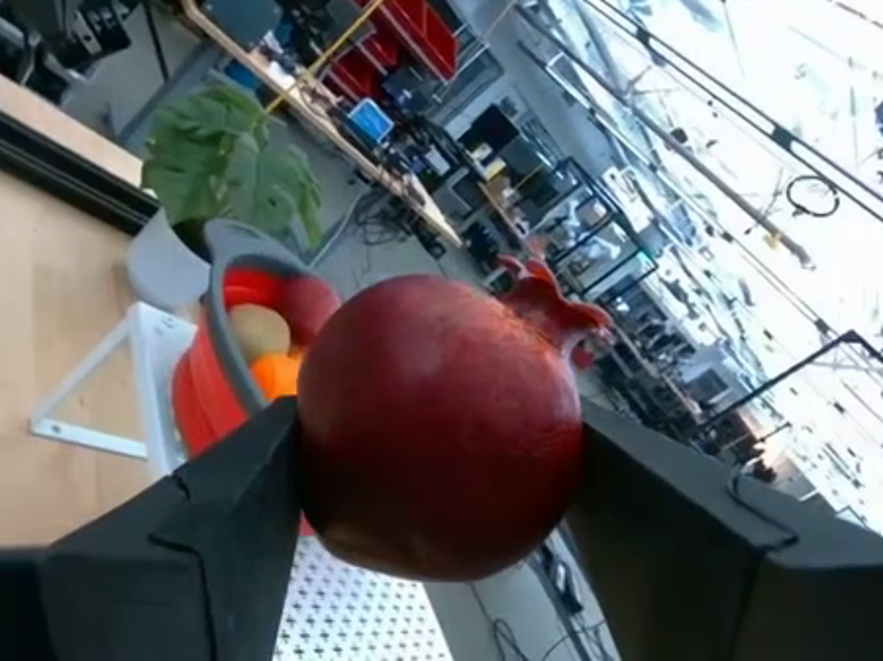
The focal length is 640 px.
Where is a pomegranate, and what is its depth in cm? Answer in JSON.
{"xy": [442, 428], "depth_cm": 8.5}
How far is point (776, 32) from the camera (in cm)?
473.1
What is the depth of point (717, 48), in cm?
515.5
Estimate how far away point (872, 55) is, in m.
4.178
